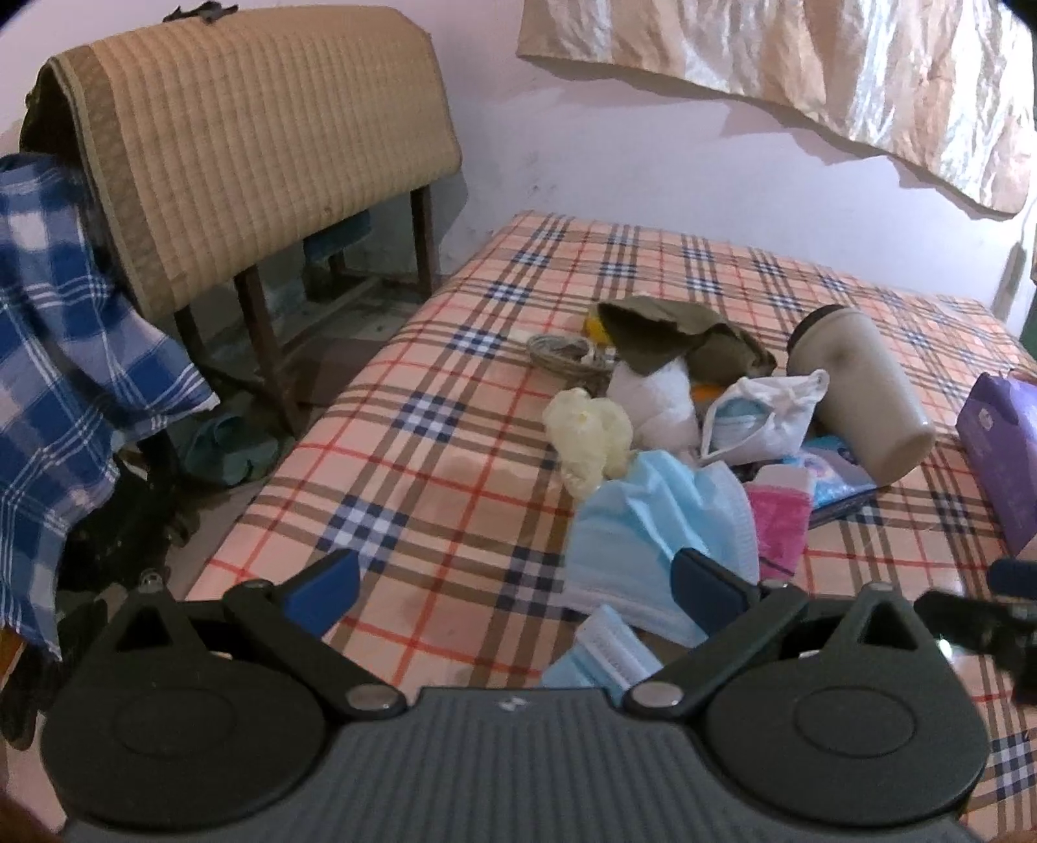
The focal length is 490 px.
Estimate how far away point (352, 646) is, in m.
0.216
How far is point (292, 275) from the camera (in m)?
1.379
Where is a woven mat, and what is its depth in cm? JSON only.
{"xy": [260, 143], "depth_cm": 54.4}
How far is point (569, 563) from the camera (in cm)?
22.3
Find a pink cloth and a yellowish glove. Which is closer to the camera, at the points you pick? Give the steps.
Pink cloth: pixel (781, 526), depth ~ 20.8 cm
Yellowish glove: pixel (590, 435), depth ~ 24.5 cm
Depths: 20.8 < 24.5
Closer to the camera: pink cloth
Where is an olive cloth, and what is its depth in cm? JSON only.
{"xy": [675, 338], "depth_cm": 28.6}
